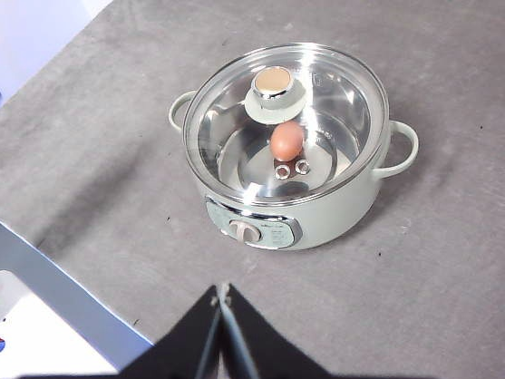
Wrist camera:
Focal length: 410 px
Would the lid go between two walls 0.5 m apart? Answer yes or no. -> yes
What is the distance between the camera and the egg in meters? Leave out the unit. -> 0.52
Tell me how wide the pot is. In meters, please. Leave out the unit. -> 0.24
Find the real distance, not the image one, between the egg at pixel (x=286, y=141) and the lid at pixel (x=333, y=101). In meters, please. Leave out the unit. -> 0.08
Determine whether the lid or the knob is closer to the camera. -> knob
